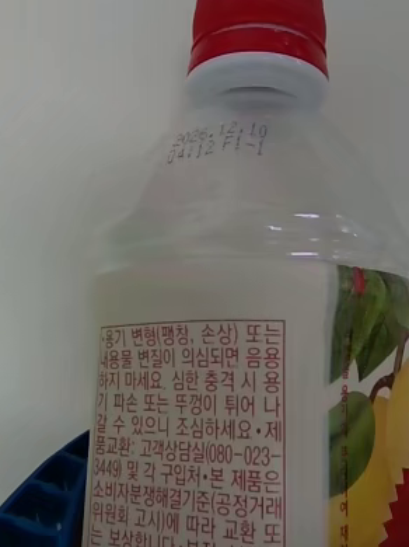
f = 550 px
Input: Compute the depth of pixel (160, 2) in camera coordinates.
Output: 170 millimetres.
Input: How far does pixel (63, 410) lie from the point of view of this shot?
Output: 157 millimetres.
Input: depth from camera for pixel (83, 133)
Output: 168 millimetres.
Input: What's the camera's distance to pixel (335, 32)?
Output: 159 millimetres.
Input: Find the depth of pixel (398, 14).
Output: 156 millimetres.
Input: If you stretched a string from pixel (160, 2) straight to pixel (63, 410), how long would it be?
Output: 125 millimetres.
